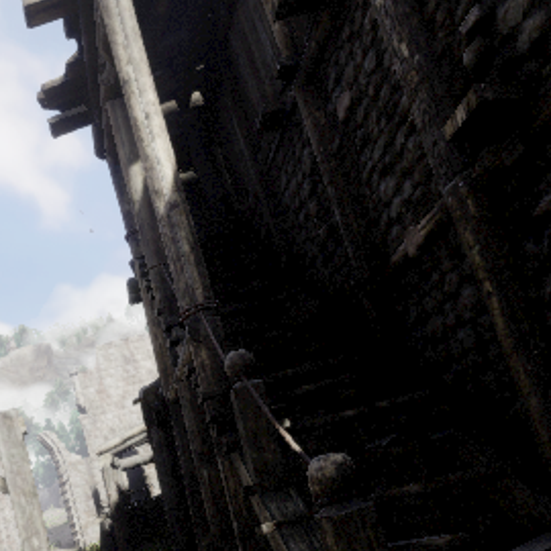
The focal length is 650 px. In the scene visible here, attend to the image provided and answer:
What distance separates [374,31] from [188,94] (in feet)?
23.1

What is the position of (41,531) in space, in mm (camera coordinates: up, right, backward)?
(-2799, -2556, -6572)

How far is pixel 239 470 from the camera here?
6240 mm

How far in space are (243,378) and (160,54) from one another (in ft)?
25.0

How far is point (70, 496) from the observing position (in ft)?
112

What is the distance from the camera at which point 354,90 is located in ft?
25.0

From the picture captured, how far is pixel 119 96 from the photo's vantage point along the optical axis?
36.0 ft

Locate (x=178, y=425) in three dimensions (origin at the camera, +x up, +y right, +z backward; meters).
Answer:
(-2.76, -1.80, -11.46)

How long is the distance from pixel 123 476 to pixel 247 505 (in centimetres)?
2618

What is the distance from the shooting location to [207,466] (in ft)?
29.9

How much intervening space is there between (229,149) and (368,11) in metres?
6.26

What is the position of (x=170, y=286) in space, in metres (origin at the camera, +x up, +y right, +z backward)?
(-0.22, -1.65, -9.92)

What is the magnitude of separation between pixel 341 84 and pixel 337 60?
10.5 inches

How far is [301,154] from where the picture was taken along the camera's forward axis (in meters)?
9.41

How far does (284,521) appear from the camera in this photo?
16.2ft

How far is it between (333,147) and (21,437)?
4998mm

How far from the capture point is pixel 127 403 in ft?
121

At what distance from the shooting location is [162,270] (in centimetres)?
1000
